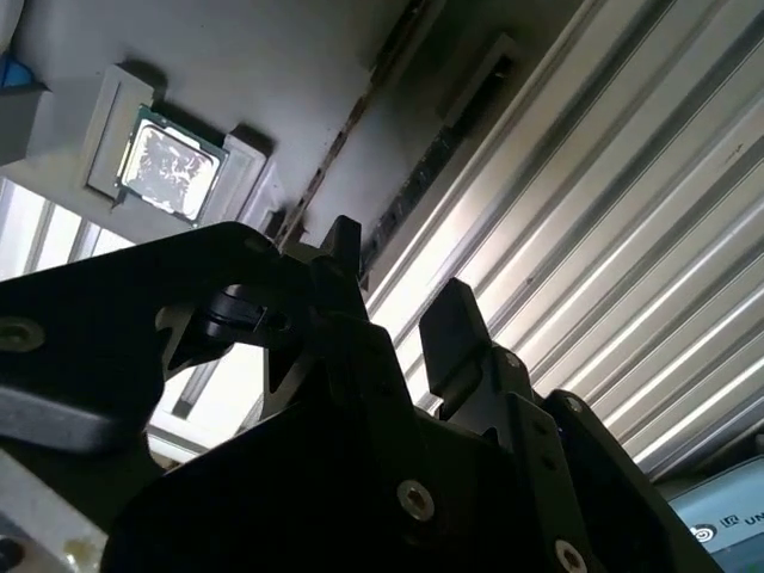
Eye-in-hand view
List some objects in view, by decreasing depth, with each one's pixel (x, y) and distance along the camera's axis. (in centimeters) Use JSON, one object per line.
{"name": "ridged aluminum panel", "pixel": [199, 408], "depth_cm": 27.6}
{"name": "ridged aluminum panel", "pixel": [607, 233], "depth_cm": 22.3}
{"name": "grey block", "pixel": [242, 168], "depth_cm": 19.2}
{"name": "grey block", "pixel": [122, 94], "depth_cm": 17.8}

